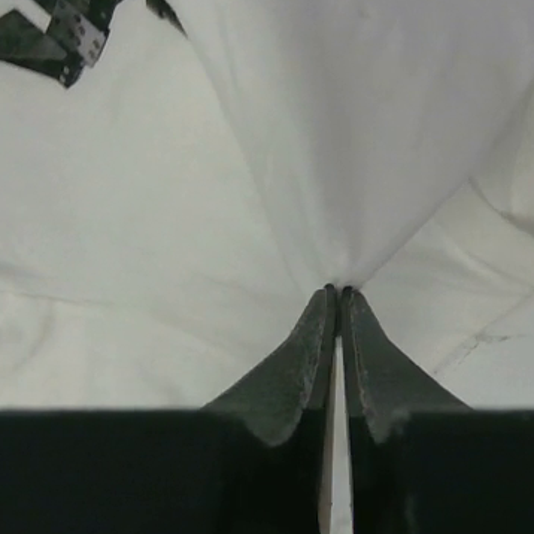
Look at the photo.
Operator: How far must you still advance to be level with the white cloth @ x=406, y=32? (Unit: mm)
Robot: 148 millimeters
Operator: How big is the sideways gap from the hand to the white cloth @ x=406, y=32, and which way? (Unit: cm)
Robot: right by 2.9 centimeters
